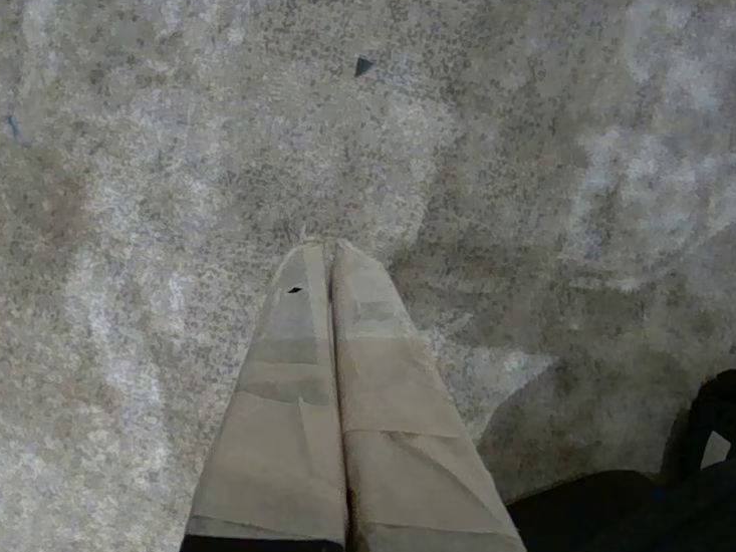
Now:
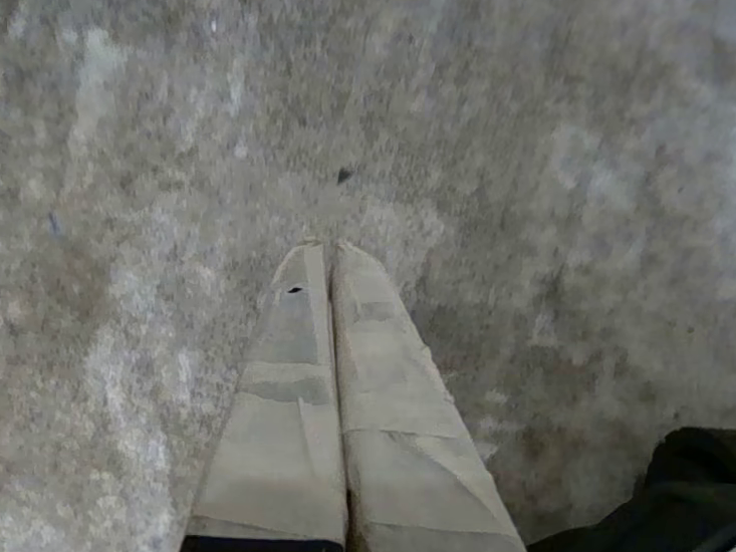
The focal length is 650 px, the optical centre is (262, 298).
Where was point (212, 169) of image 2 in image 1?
[200, 58]
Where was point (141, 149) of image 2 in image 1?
[112, 33]
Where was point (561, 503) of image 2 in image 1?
[590, 439]
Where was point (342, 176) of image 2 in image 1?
[361, 66]
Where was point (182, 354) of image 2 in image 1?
[172, 280]
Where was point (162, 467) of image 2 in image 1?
[155, 400]
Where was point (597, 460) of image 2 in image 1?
[637, 394]
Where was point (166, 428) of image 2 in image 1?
[158, 360]
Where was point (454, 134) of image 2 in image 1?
[503, 11]
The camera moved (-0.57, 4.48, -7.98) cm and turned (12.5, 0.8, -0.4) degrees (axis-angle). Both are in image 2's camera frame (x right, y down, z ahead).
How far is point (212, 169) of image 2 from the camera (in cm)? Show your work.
Same point in image 1: (200, 58)
Lens distortion: small
With the camera's turn undone = (200, 58) rotated by (-12.5, -0.8, 0.4) degrees = (195, 209)
Shift in y = 209 - 169 = 40 px
Pixels from centre = 209 - 298 = -89 px
Depth = (focal length * move down - pixels from centre * move ahead) / shift = (650 * 4.48 - (-89) * (-7.98)) / 40 = (2912 - 710.22) / 40 = 2201.78 / 40 = 55.0 cm
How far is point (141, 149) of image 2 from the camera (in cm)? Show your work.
Same point in image 1: (112, 33)
Lens distortion: small
With the camera's turn undone = (112, 33) rotated by (-12.5, -0.8, 0.4) degrees = (113, 186)
Shift in y = 186 - 149 = 37 px
Pixels from centre = 186 - 298 = -112 px
Depth = (focal length * move down - pixels from centre * move ahead) / shift = (650 * 4.48 - (-112) * (-7.98)) / 37 = (2912 - 893.76) / 37 = 2018.24 / 37 = 54.5 cm
